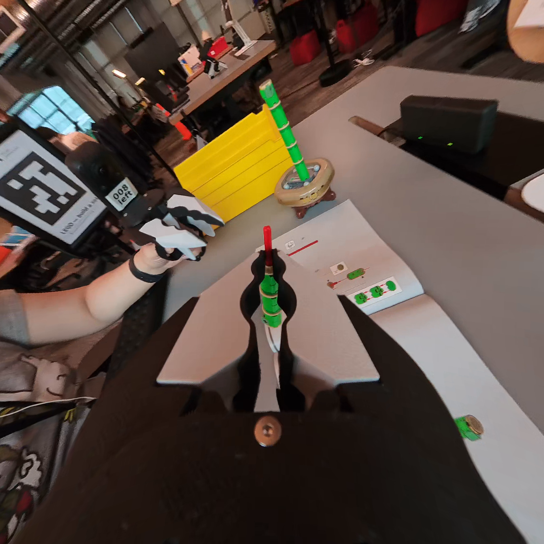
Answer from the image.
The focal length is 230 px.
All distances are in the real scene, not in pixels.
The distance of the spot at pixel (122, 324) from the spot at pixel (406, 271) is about 0.478 m.
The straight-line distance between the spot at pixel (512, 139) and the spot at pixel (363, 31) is 3.779 m.
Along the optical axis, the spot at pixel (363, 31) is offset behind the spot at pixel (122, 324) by 2.323 m.
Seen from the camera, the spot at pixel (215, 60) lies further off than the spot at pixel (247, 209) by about 0.976 m.
